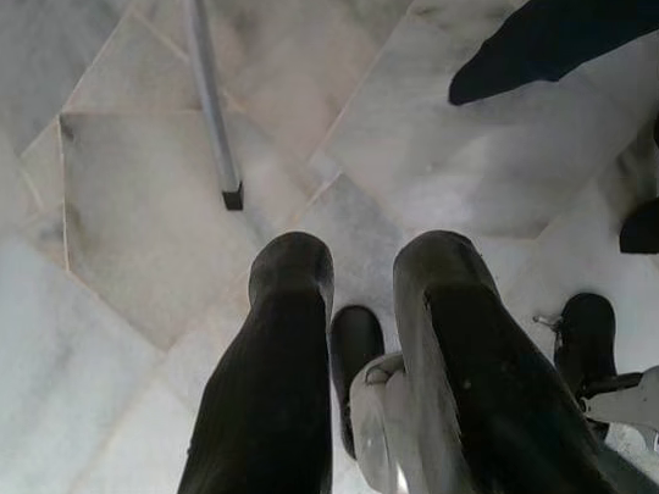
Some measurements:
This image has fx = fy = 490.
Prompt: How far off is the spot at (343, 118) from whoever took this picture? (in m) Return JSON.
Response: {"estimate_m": 0.619}

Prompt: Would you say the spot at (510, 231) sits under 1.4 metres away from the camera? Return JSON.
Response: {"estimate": true}

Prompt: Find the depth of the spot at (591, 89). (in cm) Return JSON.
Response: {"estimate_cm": 62.2}

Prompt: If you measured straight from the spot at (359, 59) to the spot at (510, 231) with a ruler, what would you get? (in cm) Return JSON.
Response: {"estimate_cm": 29.4}

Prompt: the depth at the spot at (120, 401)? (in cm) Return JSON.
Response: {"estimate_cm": 62.0}

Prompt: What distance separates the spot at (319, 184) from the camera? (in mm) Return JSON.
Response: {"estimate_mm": 620}

